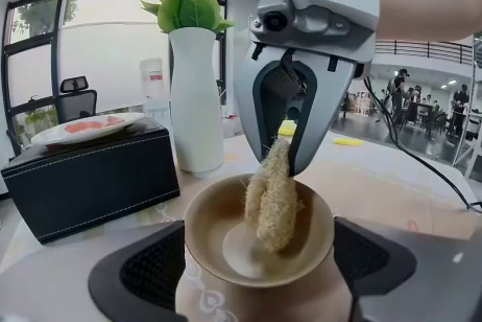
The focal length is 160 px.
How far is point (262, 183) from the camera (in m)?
0.129
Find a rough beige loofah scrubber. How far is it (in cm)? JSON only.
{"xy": [270, 203], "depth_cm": 12.3}
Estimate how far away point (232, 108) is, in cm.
274.9
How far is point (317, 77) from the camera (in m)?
0.121
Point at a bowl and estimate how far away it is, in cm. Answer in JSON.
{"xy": [226, 248], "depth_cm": 12.8}
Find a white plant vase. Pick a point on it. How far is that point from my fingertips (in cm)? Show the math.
Where the fingertips would meet: at (271, 216), depth ~ 11.0 cm
White plant vase: at (196, 119), depth ~ 23.7 cm
Ahead = object depth - fingertip depth = 23.7 - 11.0 = 12.7 cm
Right of the fingertips ~ -10.9 cm
Down from the fingertips ~ -9.3 cm
Total distance = sqrt(ahead**2 + right**2 + down**2) = sqrt(12.7**2 + (-10.9)**2 + (-9.3)**2) = 19.1 cm
